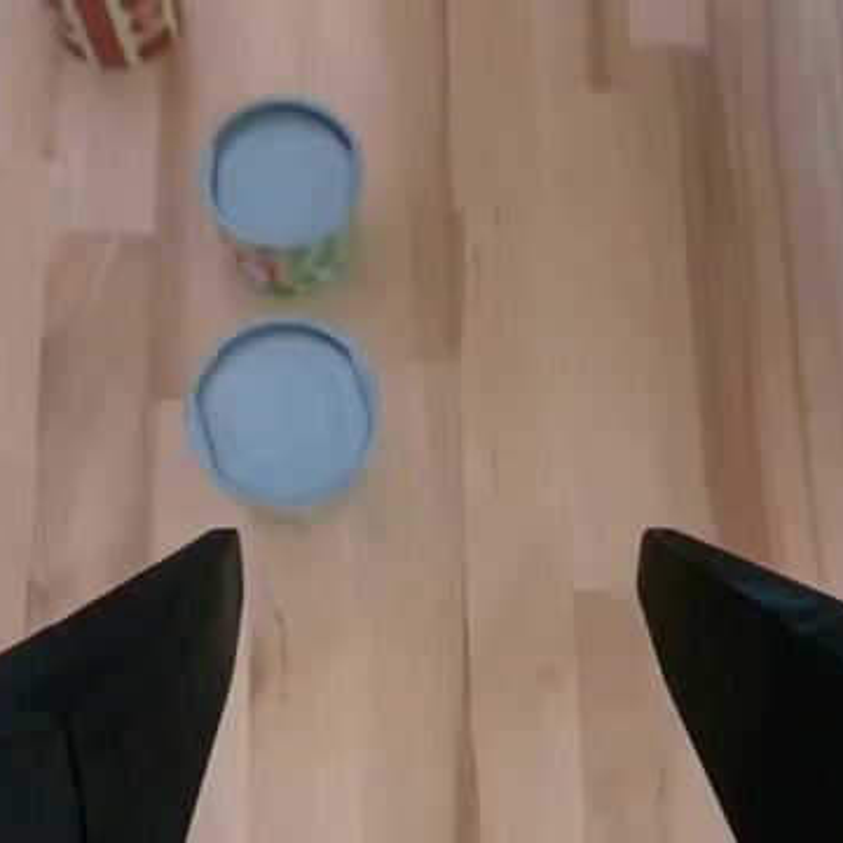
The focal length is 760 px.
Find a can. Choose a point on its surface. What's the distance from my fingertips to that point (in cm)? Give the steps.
Where the fingertips would meet: at (451, 554), depth ~ 10.9 cm
Can: at (284, 162), depth ~ 30.0 cm
Forward = object depth - fingertip depth = 30.0 - 10.9 = 19.1 cm
Right of the fingertips ~ -4.7 cm
Down from the fingertips ~ -12.3 cm
Straight-line distance = sqrt(forward**2 + right**2 + down**2) = sqrt(19.1**2 + (-4.7)**2 + (-12.3)**2) = 23.2 cm
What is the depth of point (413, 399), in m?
0.343
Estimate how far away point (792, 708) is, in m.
0.074
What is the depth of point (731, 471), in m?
0.349
